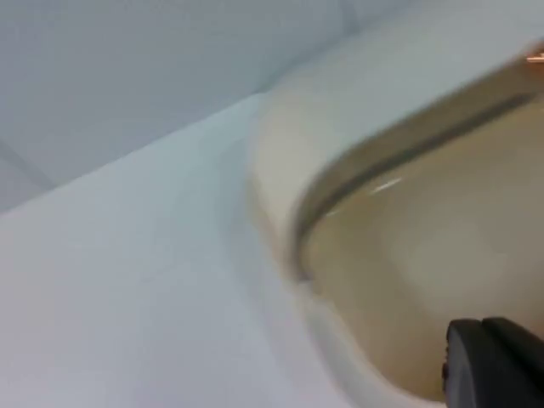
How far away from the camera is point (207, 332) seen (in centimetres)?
49.1

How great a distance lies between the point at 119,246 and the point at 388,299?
0.289 m

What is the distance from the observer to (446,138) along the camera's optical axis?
513mm

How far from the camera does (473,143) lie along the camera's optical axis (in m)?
0.513

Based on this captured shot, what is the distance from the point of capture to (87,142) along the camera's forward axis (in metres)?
0.584

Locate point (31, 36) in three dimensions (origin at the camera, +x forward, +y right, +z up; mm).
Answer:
(460, -213, 154)

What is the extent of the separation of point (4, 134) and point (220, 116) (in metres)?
0.228

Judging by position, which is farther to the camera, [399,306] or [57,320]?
[57,320]

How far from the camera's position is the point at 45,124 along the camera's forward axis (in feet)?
1.782

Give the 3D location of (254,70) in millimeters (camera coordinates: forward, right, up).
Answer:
(587, -23, 161)

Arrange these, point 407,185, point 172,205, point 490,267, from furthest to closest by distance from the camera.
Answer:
point 172,205
point 407,185
point 490,267

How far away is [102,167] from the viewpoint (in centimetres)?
62.2

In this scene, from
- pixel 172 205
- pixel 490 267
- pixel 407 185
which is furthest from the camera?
pixel 172 205

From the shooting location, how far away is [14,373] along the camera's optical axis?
519 mm

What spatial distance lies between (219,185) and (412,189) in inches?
8.00

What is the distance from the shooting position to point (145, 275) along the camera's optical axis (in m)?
0.536

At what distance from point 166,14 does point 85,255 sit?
0.868 feet

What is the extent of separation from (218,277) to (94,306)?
132 mm

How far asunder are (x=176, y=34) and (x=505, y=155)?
337mm

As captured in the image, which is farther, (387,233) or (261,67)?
(261,67)

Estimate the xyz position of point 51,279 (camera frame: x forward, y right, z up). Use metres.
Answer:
(0.563, -0.240, -0.070)

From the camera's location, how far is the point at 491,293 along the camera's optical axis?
444mm

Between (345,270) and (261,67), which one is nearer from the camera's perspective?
(345,270)
